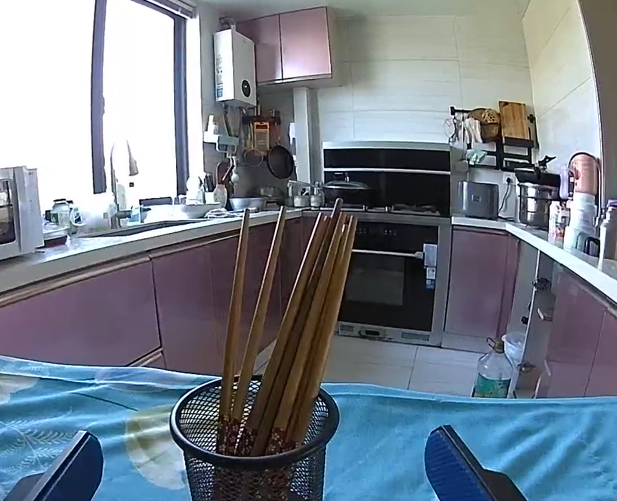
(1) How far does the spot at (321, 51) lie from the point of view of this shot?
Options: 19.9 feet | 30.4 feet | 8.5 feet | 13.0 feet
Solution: 8.5 feet
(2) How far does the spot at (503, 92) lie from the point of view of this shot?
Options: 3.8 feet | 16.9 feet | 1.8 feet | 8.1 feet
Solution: 8.1 feet
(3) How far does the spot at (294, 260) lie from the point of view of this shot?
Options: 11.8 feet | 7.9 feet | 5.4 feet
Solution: 7.9 feet
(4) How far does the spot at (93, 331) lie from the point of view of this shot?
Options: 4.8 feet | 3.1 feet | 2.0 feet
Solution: 3.1 feet
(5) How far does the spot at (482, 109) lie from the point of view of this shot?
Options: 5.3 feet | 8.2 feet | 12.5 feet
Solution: 8.2 feet
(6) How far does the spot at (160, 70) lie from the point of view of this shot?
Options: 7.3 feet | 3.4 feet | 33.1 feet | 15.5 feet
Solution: 7.3 feet
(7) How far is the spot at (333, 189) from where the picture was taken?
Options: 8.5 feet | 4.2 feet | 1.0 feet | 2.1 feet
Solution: 8.5 feet
